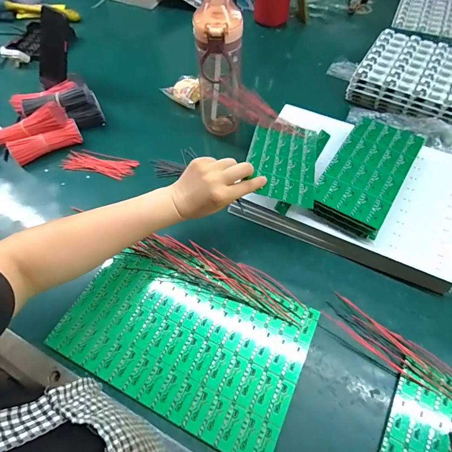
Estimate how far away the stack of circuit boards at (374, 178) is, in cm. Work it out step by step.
Endpoints: (390, 125), (338, 226)
True size ≈ 16.9 cm
Size in the image = √((390 - 338)² + (226 - 125)²) = 114 px
Focal length ≈ 320 px
Distance = focal length · true size / size in the image = 320 · 16.9 / 114 = 47.4 cm
